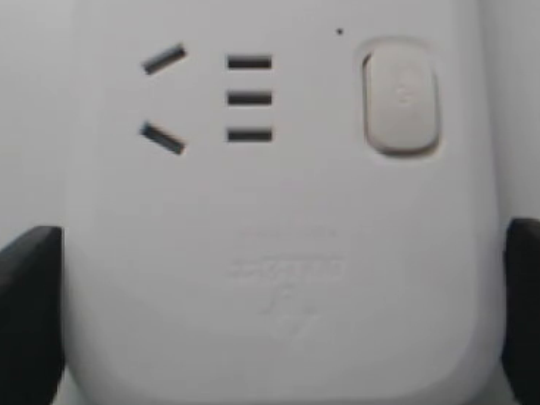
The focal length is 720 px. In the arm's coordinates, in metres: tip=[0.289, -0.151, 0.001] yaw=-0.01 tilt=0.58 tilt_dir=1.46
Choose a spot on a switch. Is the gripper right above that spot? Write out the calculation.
Switch: at (402, 116)
Going straight down, the gripper lands at: (287, 305)
Error right in the picture ≈ 0.015 m
Error up in the picture ≈ 0.027 m
Picture right, in the arm's axes = (cos(yaw), sin(yaw)) = (cos(-0.01), sin(-0.01)) = (1.000, -0.010)
Picture up, in the arm's axes = (-sin(yaw), cos(yaw)) = (0.010, 1.000)
Move = error right × picture right + error up × picture up = 0.015 × (1.000, -0.010) + 0.027 × (0.010, 1.000) = (0.015, 0.027) m
New position = tip + move = (0.289, -0.151) + (0.015, 0.027) = (0.304, -0.124) m
Length of the move = √(0.015² + 0.027²) = 0.031 m
Lined up (within 0.02 m)? 0.031 ≥ 0.02, so no
